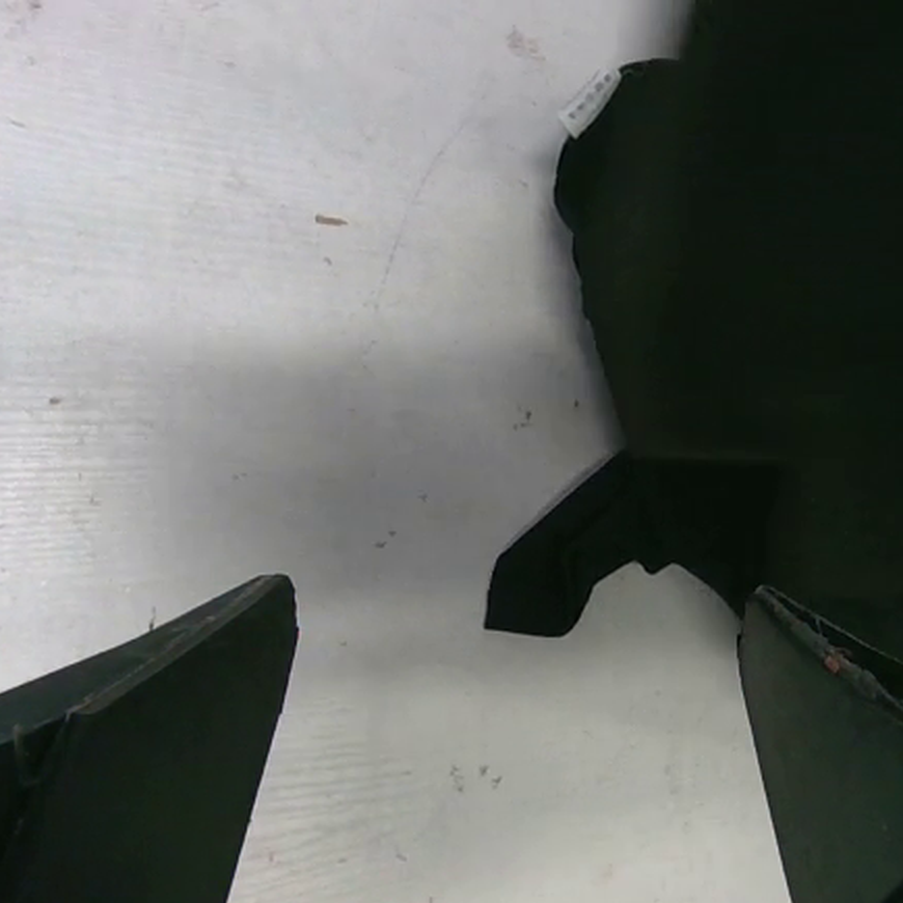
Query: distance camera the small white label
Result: 0.375 m
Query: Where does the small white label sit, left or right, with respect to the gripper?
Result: Right
